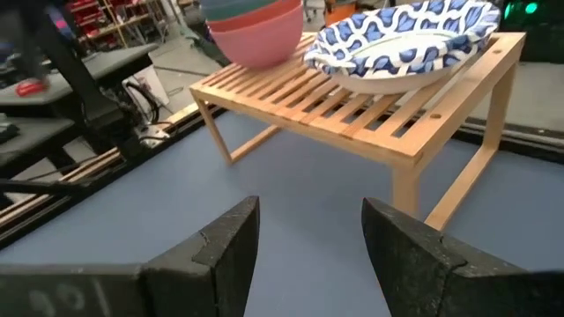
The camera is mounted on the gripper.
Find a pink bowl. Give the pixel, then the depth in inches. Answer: (263, 40), 16 inches
